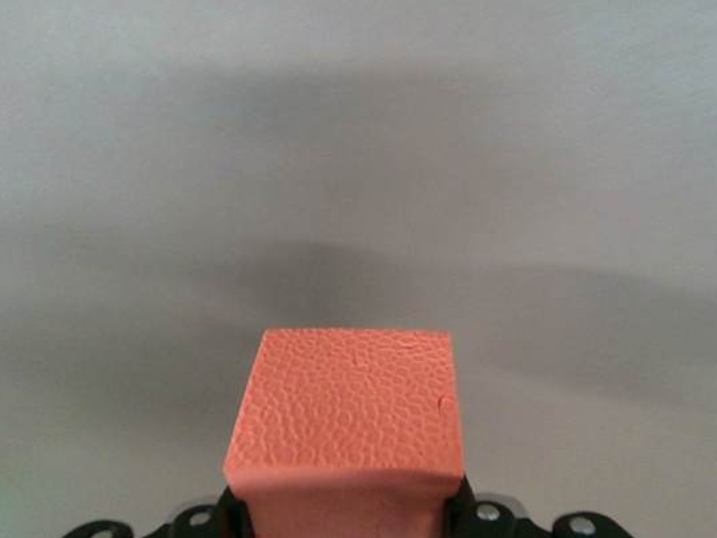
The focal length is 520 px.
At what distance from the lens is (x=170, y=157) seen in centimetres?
30.4

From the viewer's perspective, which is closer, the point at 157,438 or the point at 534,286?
the point at 534,286

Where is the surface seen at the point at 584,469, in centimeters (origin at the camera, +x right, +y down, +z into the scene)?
(14.0, 12.4, 30.8)

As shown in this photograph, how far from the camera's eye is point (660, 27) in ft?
0.701

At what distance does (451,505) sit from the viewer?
119 millimetres

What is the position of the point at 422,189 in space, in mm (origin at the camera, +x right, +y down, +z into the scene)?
(34, -41, 270)

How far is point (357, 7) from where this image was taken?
0.245m

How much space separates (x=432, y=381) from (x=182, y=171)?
0.217 m

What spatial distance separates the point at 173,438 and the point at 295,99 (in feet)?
0.894

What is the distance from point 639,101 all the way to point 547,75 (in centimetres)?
4.3

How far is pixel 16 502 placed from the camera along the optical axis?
0.483m

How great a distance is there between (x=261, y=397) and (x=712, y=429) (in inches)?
10.47

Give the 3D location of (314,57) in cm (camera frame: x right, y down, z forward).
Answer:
(-2.2, -10.5, 26.0)

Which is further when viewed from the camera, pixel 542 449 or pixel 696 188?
pixel 542 449

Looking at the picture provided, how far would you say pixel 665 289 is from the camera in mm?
254

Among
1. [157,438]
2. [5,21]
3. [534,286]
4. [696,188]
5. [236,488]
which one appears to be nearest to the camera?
[236,488]

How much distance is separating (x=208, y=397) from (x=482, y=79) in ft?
0.905

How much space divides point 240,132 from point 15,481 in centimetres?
40.4

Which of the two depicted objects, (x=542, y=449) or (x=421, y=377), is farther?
(x=542, y=449)

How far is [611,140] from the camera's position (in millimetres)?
235

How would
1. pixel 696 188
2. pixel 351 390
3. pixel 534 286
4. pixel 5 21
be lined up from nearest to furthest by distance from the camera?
pixel 351 390
pixel 696 188
pixel 534 286
pixel 5 21

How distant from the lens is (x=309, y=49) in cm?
25.9

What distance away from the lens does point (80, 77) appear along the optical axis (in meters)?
0.299
